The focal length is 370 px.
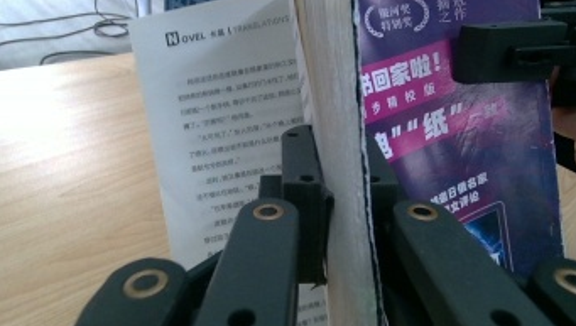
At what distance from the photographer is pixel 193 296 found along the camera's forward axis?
6.5 cm

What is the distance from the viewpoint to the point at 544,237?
17.3cm

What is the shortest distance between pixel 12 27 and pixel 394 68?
209.8 cm

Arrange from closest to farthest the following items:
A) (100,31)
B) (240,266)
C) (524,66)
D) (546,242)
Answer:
(240,266)
(524,66)
(546,242)
(100,31)

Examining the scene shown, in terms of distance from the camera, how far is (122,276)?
6.2cm

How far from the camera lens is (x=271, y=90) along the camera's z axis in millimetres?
165

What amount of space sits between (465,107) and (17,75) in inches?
16.79

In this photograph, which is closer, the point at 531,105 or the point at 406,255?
the point at 406,255

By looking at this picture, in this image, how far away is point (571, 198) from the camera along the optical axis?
394mm

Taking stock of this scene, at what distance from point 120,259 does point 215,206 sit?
0.106 m

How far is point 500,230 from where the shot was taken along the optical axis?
0.167 m

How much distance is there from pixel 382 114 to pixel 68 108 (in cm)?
32.1

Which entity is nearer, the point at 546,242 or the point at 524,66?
the point at 524,66

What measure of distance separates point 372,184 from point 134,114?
1.099ft

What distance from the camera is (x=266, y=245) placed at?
2.58 inches

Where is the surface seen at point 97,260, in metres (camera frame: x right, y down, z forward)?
(-0.120, 0.062, 0.233)

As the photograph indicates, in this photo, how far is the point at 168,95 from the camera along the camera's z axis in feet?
0.540

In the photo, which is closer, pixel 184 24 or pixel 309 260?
pixel 309 260

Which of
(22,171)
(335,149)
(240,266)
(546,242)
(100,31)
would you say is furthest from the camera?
(100,31)

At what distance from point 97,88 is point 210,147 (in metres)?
0.284

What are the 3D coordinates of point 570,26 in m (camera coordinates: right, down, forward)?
(0.136, -0.066, 0.170)

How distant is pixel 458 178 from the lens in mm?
159

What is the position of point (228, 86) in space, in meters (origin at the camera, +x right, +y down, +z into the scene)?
(-0.026, -0.034, 0.164)
